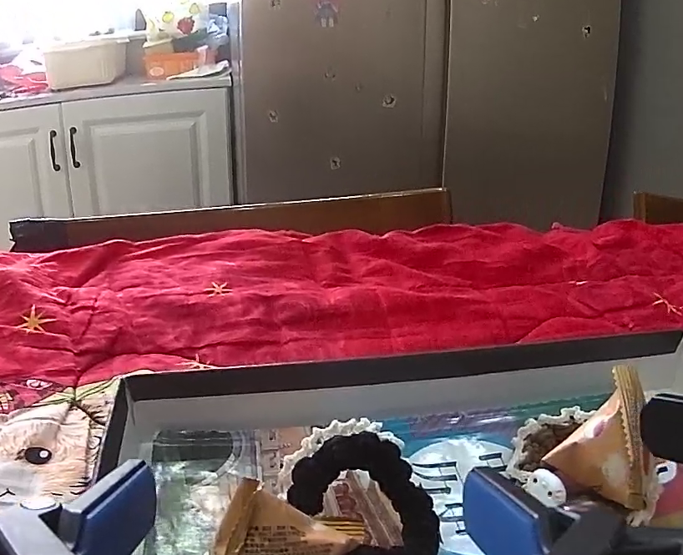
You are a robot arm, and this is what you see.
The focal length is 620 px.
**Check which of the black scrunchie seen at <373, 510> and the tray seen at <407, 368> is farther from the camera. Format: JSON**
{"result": "tray"}

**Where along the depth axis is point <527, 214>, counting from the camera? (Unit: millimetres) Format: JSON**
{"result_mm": 1492}

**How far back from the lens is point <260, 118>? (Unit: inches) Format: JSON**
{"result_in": 50.7}

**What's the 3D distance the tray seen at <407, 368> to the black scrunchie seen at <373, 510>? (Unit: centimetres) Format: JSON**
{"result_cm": 8.4}

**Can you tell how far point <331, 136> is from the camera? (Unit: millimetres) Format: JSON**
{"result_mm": 1331}

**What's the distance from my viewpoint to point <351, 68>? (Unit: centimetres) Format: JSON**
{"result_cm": 128.0}

